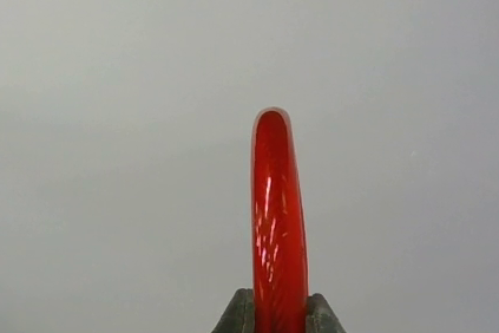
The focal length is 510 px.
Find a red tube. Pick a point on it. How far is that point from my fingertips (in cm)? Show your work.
Where the fingertips would meet: pixel (282, 305), depth: about 14.9 cm
Red tube: pixel (278, 224), depth: about 12.7 cm
Ahead = object depth - fingertip depth = 12.7 - 14.9 = -2.2 cm
Right of the fingertips: about -0.1 cm
Down from the fingertips: about -2.3 cm
Distance = sqrt(ahead^2 + right^2 + down^2) = sqrt((-2.2)^2 + (-0.1)^2 + (-2.3)^2) = 3.2 cm
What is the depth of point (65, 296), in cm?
64.9
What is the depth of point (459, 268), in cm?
75.5
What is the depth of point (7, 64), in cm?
62.1
